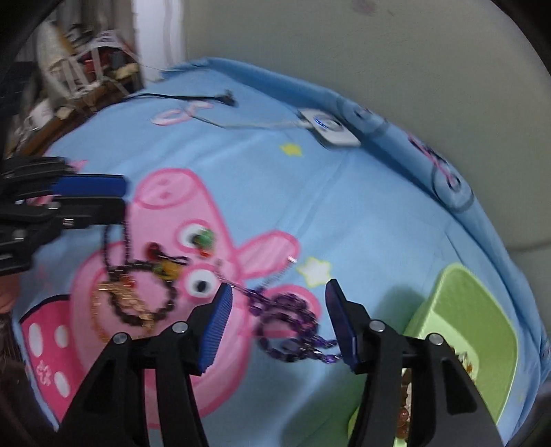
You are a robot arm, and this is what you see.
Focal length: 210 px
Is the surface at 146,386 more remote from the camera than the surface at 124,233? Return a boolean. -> false
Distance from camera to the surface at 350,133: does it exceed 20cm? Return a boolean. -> true
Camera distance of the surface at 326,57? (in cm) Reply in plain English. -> Its depth is about 23.1cm.
